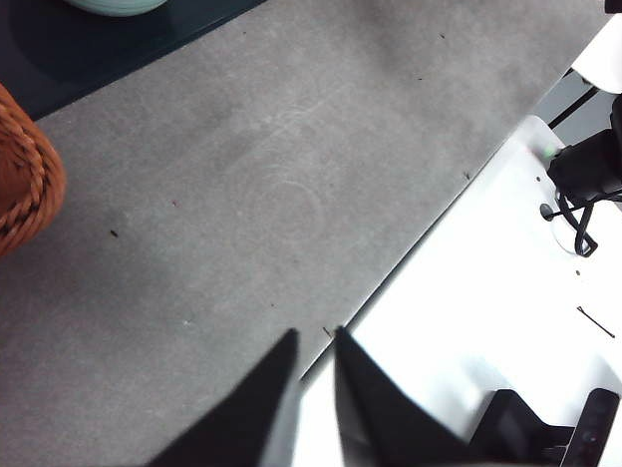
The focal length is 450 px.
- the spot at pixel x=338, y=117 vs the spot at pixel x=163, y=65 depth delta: 6 cm.
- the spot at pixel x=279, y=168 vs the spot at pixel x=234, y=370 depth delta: 6 cm.
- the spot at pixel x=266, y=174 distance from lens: 34 cm.
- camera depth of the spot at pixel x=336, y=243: 35 cm.
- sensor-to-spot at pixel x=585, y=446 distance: 32 cm.
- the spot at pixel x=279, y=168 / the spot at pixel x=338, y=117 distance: 8 cm.
